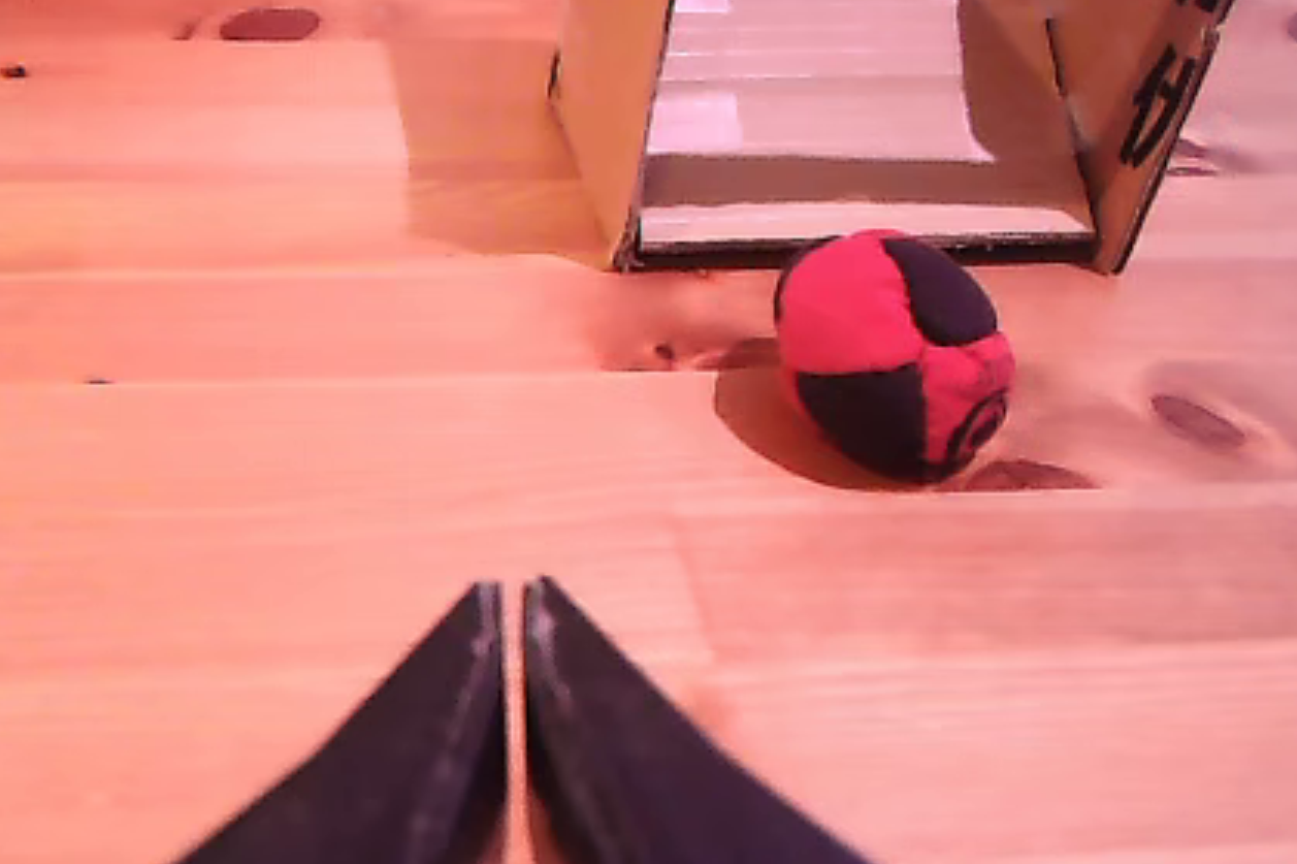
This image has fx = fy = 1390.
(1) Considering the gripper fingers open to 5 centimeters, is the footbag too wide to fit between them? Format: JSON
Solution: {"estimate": true}
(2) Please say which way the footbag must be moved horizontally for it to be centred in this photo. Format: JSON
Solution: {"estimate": "left"}
